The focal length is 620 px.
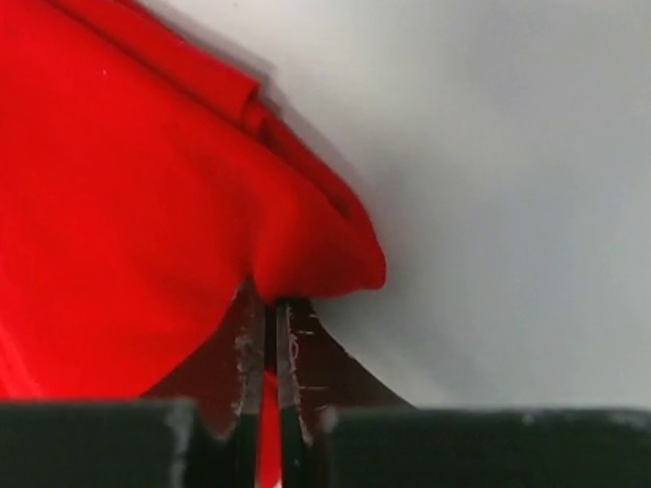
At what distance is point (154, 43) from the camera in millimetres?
146

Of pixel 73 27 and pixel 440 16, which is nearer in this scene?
pixel 440 16

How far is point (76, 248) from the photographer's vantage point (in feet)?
0.608

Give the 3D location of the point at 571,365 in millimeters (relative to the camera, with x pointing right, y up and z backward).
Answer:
(45, -22, -116)

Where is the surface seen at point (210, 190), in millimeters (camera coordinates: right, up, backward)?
(-28, 13, -147)

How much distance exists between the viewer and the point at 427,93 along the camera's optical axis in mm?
113

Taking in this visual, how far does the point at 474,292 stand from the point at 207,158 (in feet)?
0.219

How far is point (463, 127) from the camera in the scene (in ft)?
0.365

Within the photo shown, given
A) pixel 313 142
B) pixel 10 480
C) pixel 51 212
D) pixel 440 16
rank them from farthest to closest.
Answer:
1. pixel 51 212
2. pixel 313 142
3. pixel 440 16
4. pixel 10 480

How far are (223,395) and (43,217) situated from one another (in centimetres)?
13.6

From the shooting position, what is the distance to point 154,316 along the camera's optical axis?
0.578ft

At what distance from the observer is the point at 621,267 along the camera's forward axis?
0.340 ft

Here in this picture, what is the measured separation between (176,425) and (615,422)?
25mm

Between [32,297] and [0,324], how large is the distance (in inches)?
1.19

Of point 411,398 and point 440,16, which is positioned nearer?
point 440,16

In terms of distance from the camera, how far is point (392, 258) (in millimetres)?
133

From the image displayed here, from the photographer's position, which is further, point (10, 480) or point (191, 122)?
point (191, 122)

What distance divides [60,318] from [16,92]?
0.074 metres

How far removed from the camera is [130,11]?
148 mm

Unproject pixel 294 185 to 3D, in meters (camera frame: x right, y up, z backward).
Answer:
(-0.007, 0.012, -0.131)

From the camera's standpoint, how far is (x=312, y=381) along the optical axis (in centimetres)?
8.7

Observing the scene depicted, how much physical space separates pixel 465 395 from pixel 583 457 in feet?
0.339

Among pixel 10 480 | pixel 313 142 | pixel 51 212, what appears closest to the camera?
pixel 10 480
